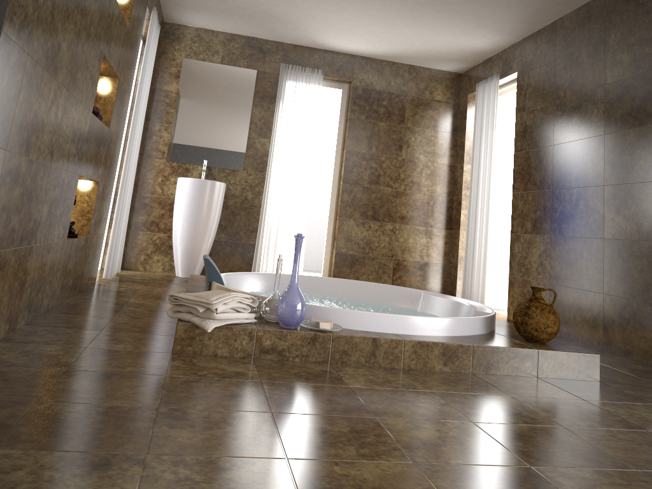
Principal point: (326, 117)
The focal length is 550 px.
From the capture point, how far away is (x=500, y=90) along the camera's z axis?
5.67m

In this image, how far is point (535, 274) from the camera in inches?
172

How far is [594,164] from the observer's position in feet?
12.8

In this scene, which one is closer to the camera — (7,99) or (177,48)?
(7,99)

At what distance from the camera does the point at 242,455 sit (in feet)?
4.43

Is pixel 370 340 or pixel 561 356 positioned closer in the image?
pixel 370 340

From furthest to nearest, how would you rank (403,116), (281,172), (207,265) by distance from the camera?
(403,116)
(281,172)
(207,265)

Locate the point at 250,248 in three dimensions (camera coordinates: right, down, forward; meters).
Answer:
(-0.76, 1.31, 5.51)

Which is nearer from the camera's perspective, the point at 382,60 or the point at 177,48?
the point at 177,48

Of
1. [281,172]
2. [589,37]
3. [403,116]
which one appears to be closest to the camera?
[589,37]

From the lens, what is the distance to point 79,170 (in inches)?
120

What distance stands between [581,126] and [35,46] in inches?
143

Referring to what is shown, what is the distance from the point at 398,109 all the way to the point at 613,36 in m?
2.57

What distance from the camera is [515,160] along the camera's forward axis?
4.93m

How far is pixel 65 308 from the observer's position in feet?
9.71

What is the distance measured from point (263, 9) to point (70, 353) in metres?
3.59

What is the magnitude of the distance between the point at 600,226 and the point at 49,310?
343cm

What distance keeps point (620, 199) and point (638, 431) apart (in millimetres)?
1968

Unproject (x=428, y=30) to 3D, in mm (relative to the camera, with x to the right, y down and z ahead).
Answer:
(965, -823, 5163)

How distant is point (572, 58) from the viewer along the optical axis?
4333 millimetres

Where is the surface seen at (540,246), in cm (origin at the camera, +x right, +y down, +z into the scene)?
(171, 102, 438)

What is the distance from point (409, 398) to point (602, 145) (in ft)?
8.52

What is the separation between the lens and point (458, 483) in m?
1.33
